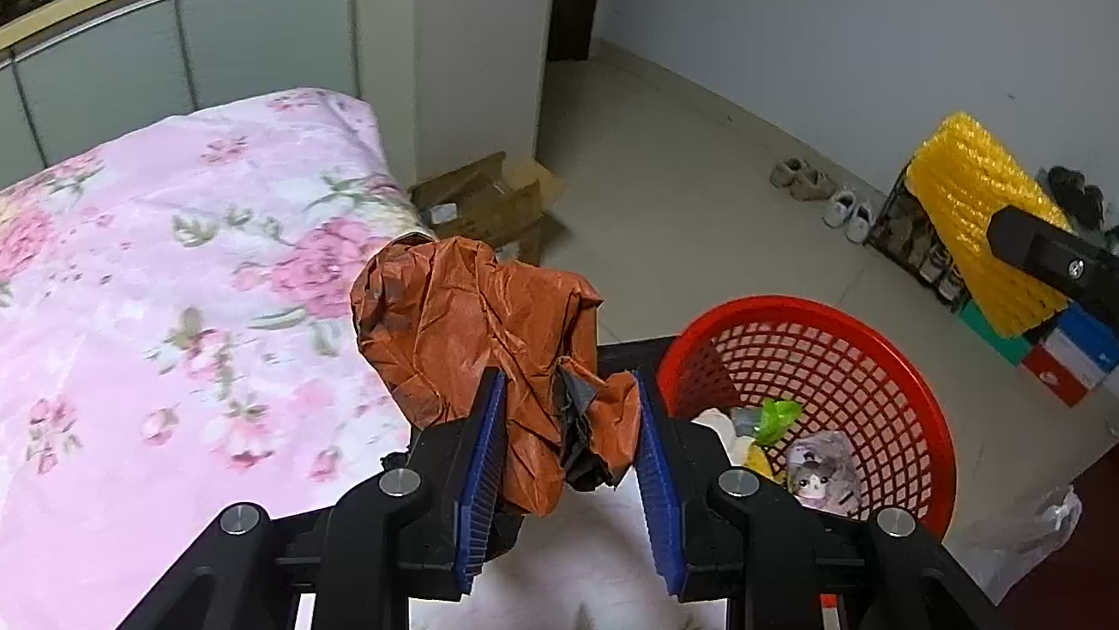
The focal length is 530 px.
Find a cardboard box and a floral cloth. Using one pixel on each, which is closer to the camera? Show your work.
Cardboard box: pixel (498, 198), depth ≈ 106.7 cm
Floral cloth: pixel (122, 349), depth ≈ 21.5 cm
Comparison: 21.5 < 106.7
Closer to the camera: floral cloth
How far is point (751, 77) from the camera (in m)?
1.900
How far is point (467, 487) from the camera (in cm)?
7.8
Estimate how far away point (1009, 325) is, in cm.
13.3
